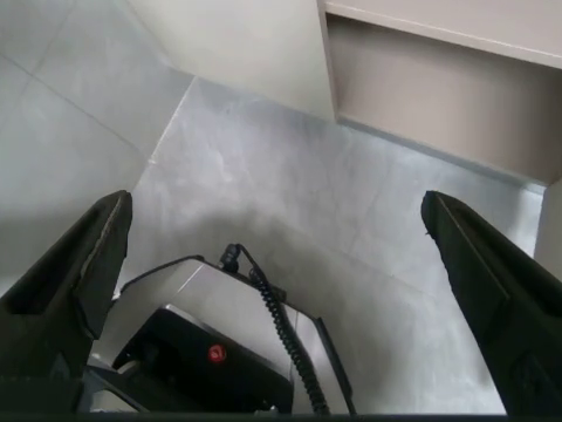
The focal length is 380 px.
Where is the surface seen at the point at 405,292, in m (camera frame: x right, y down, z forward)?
(0.277, 0.183, 0.883)

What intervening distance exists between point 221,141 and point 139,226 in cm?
34.5

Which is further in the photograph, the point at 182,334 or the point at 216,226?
the point at 216,226

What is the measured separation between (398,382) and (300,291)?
0.289 metres

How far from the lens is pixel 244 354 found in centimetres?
69.6

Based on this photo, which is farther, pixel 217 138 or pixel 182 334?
pixel 217 138

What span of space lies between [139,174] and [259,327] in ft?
1.951

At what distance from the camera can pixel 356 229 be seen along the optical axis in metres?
0.932

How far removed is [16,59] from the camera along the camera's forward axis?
0.624 meters

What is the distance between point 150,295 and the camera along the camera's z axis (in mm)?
730

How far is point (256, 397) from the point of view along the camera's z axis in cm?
67.3

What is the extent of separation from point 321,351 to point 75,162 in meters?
0.671

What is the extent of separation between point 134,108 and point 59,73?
0.754 feet

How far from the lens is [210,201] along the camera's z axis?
3.423 feet

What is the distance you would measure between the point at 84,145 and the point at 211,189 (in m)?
0.336

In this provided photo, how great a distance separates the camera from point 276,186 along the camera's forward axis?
99.1cm

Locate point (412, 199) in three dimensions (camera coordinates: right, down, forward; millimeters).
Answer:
(298, -24, 902)

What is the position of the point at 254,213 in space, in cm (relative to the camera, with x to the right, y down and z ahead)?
(-6.9, 0.9, 100.4)

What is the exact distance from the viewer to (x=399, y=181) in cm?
91.8

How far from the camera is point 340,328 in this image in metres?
0.910
